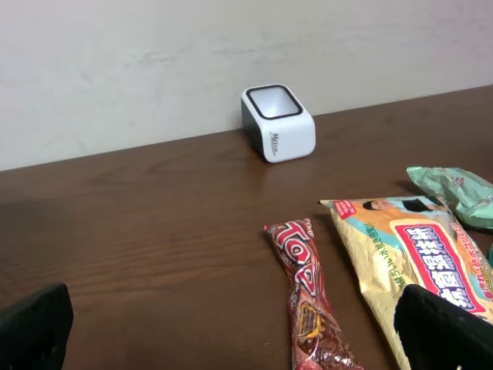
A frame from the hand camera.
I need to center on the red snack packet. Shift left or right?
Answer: right
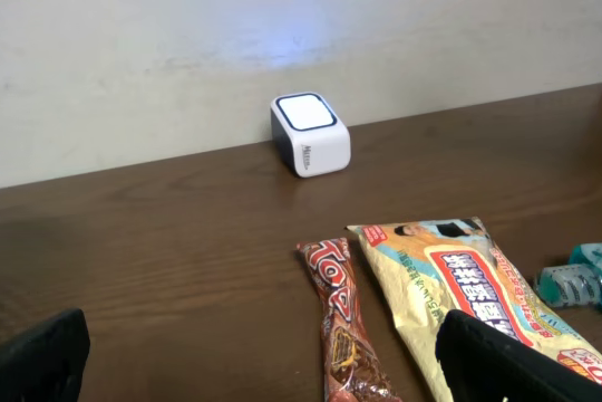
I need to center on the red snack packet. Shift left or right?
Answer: right
